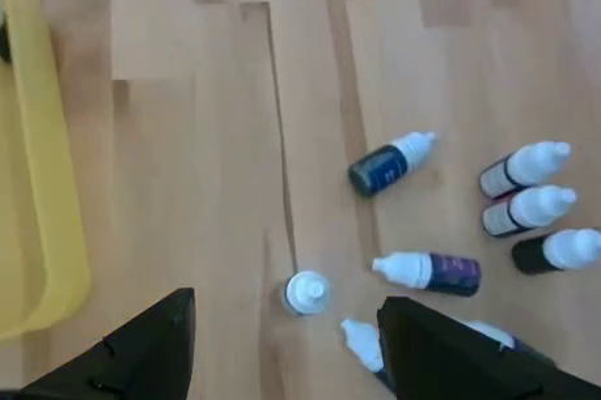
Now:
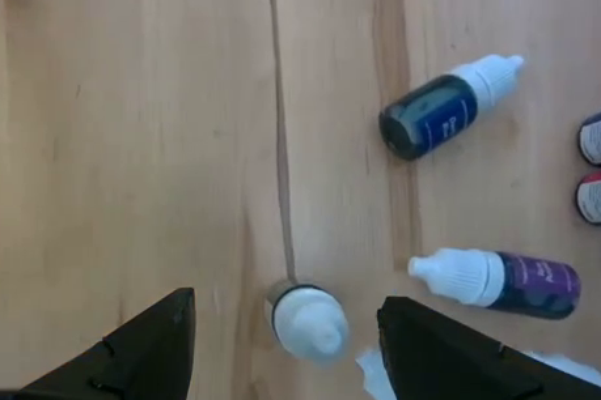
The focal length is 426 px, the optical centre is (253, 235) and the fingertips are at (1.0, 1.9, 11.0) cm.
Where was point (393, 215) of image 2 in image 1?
[361, 232]
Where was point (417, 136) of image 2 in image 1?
[369, 182]
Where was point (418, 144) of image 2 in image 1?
[370, 187]
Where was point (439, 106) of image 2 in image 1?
[382, 163]
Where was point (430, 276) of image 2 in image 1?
[386, 270]
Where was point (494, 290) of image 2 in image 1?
[426, 276]
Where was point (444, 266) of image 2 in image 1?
[394, 263]
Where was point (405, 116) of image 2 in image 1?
[362, 170]
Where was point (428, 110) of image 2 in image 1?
[375, 166]
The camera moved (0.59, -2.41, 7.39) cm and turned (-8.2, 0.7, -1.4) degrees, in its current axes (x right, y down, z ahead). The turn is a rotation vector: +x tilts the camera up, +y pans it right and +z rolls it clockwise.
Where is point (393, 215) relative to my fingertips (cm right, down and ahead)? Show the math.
Match in image 1: (361, 232)
Lens distortion: small
Without the rotation = (361, 232) rotated by (8.2, -0.7, 1.4) degrees = (357, 173)
Shift in y = 173 - 215 = -42 px
Pixels from centre = 173 - 235 = -62 px
Depth = (focal length * move down - pixels from centre * move ahead) / shift = (426 * (-2.41) - (-62) * 7.39) / (-42) = (-1026.66 - (-458.18)) / (-42) = -568.48 / (-42) = 13.5 cm
Right of the camera = (x - centre x) * depth / focal length = (393 - 253) * 13.5 / 426 = 4.4 cm
Down from the camera = (y - centre y) * depth / focal length = (215 - 235) * 13.5 / 426 = -0.6 cm
From the fingertips = (right, down, depth) - fingertips = (4.4, -0.6, 13.5) - (1.0, 1.9, 11.0) = (3.4, -2.5, 2.5) cm
Is that point where the fingertips would close? no
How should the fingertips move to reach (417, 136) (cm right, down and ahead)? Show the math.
Match in image 1: (369, 182)
Lens distortion: small
Without the rotation = (369, 182) rotated by (8.2, -0.7, 1.4) degrees = (369, 122)
Shift in x = 369 - 417 = -48 px
Pixels from centre = 369 - 253 = 116 px
Depth = (focal length * move right - pixels from centre * move ahead) / shift = (426 * 0.59 - 116 * 7.39) / (-48) = (251.34 - 857.24) / (-48) = -605.9 / (-48) = 12.6 cm
Right of the camera = (x - centre x) * depth / focal length = (417 - 253) * 12.6 / 426 = 4.9 cm
Down from the camera = (y - centre y) * depth / focal length = (136 - 235) * 12.6 / 426 = -2.9 cm
From the fingertips = (right, down, depth) - fingertips = (4.9, -2.9, 12.6) - (1.0, 1.9, 11.0) = (3.9, -4.8, 1.6) cm
Is that point where the fingertips would close? no
